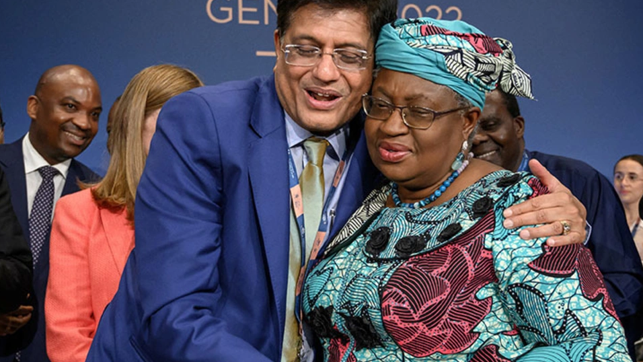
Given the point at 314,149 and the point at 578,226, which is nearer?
the point at 578,226

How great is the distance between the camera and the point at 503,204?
5.50 ft

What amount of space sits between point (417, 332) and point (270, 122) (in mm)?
558

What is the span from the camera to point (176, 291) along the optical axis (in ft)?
5.63

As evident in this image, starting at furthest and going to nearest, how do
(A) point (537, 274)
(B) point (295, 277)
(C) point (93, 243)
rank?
1. (C) point (93, 243)
2. (B) point (295, 277)
3. (A) point (537, 274)

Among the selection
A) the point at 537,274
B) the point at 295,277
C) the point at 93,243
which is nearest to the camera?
the point at 537,274

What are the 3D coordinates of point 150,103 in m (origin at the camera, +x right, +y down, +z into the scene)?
(-0.58, -0.27, 3.00)

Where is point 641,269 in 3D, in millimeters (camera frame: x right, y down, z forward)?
(1036, 288, 2986)

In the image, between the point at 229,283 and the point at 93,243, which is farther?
the point at 93,243

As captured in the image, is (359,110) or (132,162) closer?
(359,110)

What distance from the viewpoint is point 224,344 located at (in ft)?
5.51

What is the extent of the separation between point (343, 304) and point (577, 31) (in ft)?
15.4

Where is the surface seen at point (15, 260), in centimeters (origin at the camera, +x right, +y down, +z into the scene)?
(-90, 23, 254)

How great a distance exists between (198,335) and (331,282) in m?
0.28

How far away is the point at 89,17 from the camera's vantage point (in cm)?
491

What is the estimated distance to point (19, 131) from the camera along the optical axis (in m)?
4.81

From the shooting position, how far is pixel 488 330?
5.38 feet

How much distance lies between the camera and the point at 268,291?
5.95 ft

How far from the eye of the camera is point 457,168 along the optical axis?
1.84m

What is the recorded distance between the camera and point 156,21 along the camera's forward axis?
5.05 m

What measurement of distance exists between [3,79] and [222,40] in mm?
1274

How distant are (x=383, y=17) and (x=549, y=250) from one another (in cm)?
65

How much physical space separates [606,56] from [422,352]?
15.8 ft
